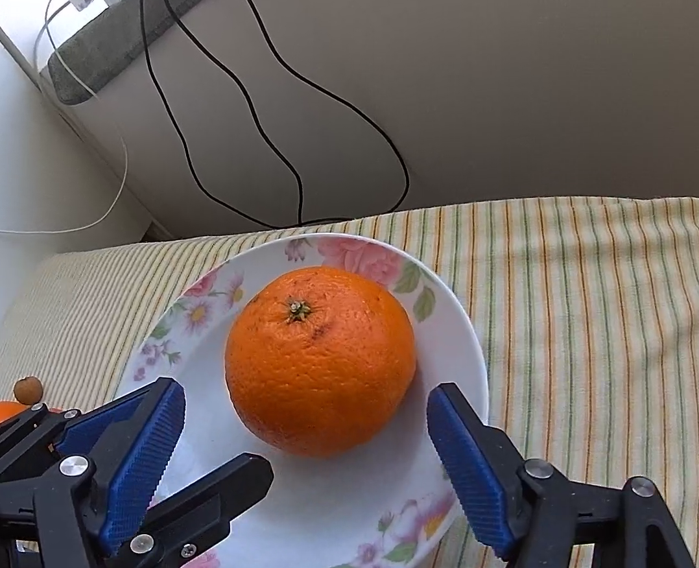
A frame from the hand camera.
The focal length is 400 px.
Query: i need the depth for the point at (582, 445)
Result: 128 mm or so.
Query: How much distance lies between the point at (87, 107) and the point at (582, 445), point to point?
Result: Just about 568 mm.
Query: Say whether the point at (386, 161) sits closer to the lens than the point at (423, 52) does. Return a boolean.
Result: false
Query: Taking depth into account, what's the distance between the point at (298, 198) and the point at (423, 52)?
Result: Best guess: 221 mm.
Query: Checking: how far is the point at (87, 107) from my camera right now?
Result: It's 386 mm away.
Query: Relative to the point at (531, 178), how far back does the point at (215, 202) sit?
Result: It's 110 mm deeper.
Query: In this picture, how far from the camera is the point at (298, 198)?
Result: About 446 mm.
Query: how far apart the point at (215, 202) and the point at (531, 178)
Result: My estimate is 375 mm.
